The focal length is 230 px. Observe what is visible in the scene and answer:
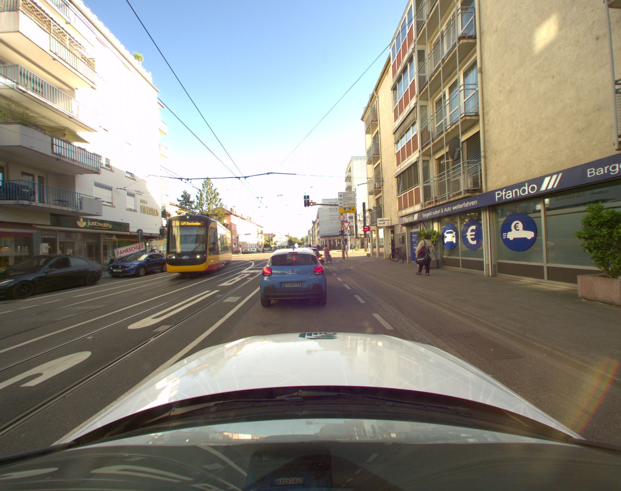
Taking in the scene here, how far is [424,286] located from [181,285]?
957cm

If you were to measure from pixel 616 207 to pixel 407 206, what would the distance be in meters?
8.50

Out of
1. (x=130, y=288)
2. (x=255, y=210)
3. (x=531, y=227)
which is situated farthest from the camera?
(x=255, y=210)

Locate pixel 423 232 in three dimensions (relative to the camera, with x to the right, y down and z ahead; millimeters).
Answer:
(5269, -567, 11294)

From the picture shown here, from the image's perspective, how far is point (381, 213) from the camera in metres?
19.1

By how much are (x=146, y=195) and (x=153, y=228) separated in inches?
127

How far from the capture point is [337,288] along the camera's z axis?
27.6ft

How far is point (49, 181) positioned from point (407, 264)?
2293 centimetres

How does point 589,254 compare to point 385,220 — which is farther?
point 385,220

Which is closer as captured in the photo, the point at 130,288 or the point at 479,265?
the point at 479,265

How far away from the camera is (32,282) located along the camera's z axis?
9.49 metres

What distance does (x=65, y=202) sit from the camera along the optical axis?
49.7 feet

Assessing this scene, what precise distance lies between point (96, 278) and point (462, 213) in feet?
62.1

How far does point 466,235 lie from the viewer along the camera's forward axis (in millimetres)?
9540

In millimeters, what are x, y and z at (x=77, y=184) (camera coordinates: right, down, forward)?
(-15729, -3902, 15365)

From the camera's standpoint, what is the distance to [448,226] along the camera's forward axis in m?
10.7

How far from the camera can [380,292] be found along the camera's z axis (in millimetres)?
7352

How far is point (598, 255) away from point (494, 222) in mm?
3725

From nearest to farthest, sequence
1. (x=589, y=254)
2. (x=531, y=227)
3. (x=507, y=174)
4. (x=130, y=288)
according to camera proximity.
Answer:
(x=589, y=254) < (x=531, y=227) < (x=507, y=174) < (x=130, y=288)

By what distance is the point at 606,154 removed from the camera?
5007 millimetres

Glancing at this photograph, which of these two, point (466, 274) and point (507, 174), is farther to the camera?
point (466, 274)

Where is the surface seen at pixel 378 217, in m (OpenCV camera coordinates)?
(5.22, -2.15, 19.14)

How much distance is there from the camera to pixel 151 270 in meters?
16.4
